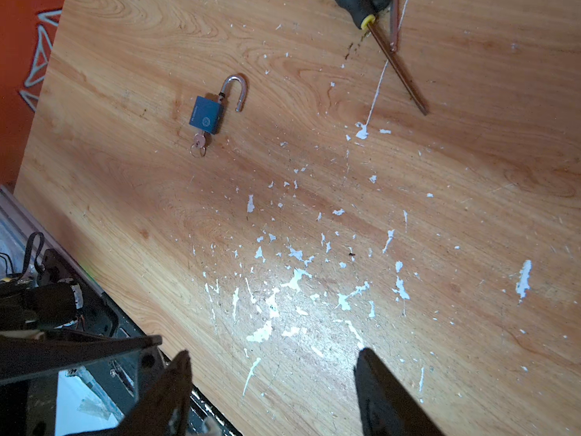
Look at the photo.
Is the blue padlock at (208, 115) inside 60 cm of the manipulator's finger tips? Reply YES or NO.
YES.
